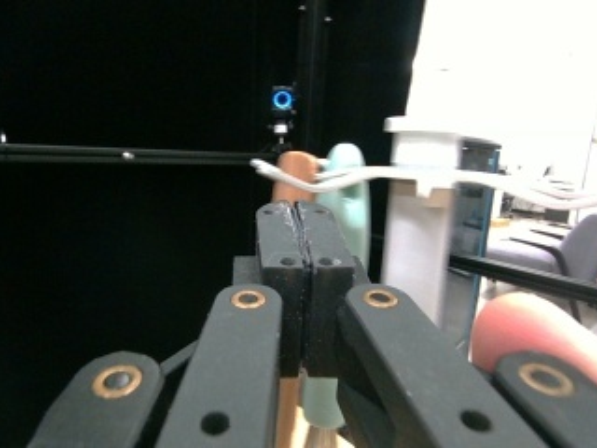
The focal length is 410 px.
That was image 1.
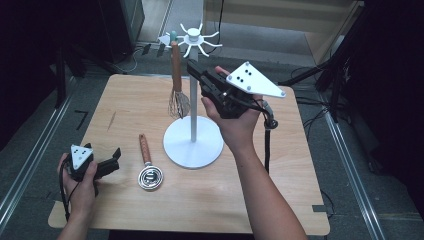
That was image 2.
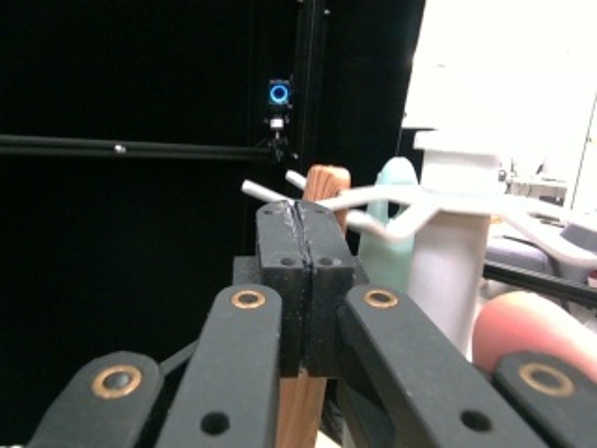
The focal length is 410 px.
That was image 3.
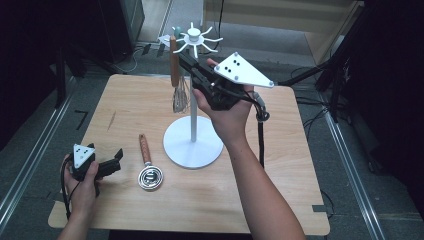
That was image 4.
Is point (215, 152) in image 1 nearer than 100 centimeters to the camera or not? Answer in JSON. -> {"result": false}
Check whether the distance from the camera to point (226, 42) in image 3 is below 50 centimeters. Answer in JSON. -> {"result": false}
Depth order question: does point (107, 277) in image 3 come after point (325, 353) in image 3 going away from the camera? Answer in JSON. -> {"result": true}
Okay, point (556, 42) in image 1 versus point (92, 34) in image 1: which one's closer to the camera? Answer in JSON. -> {"result": "point (92, 34) in image 1"}
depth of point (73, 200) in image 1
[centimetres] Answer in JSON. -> {"result_cm": 101}
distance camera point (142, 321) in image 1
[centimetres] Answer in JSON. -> {"result_cm": 121}
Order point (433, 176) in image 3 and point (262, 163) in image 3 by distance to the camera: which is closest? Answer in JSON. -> {"result": "point (433, 176) in image 3"}
